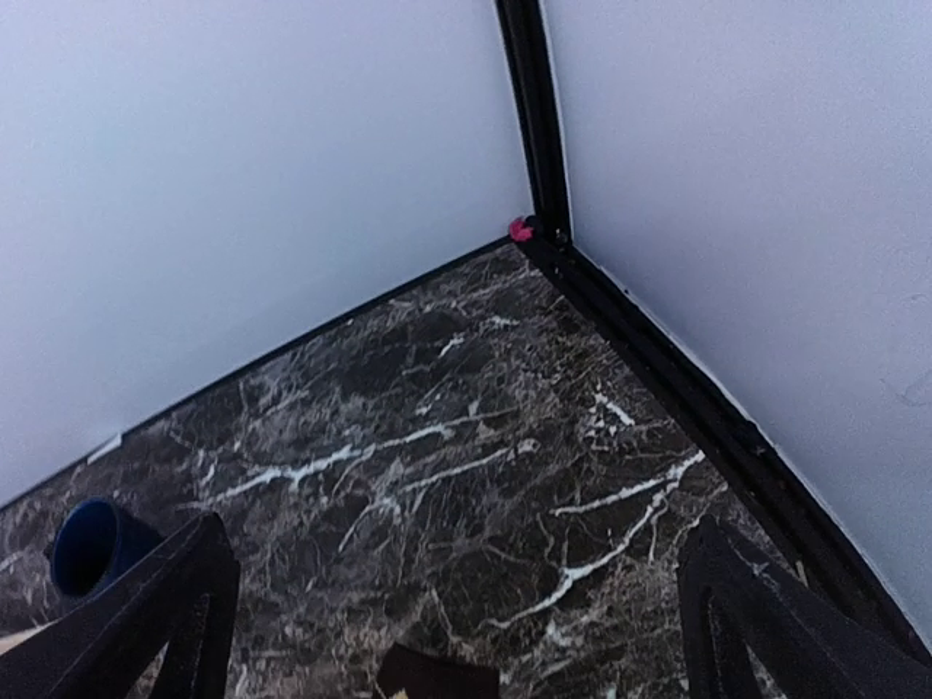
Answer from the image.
| the navy mug near (98, 542) depth value | 32.4 cm. |
| the navy mug near (98, 542) lateral side | Left. |
